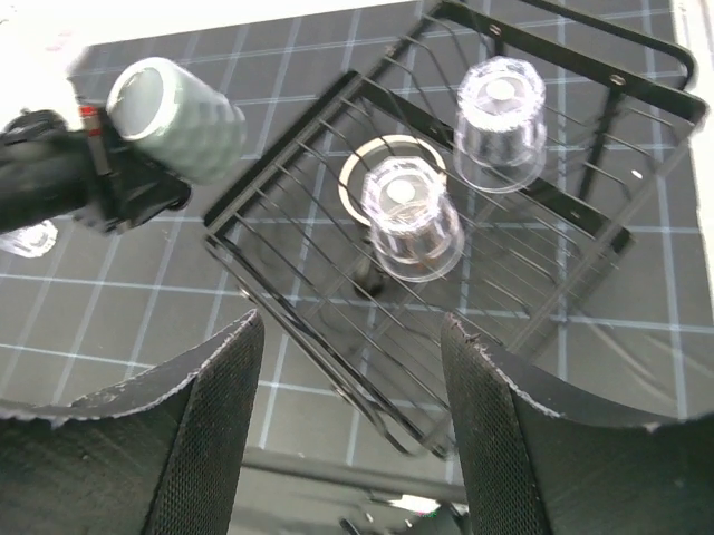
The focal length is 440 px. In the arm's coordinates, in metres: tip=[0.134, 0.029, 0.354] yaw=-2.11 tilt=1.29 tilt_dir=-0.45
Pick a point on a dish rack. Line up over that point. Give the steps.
Dish rack: at (541, 245)
Spot straight below the gripper: (445, 410)
Error right in the image ~ 0.120 m
Error up in the image ~ 0.175 m
Image right, in the arm's axes = (cos(yaw), sin(yaw)) = (cos(-2.11), sin(-2.11)) = (-0.513, -0.858)
Image up, in the arm's axes = (-sin(yaw), cos(yaw)) = (0.858, -0.513)
Move = error right * image right + error up * image up = 0.120 * (-0.513, -0.858) + 0.175 * (0.858, -0.513) = (0.089, -0.193) m
Target = tip + move = (0.134, 0.029) + (0.089, -0.193) = (0.223, -0.164) m
Distance to move = sqrt(0.089**2 + (-0.193)**2) = 0.213 m
Lined up before the move (within 0.02 m)? 0.213 >= 0.02, so no
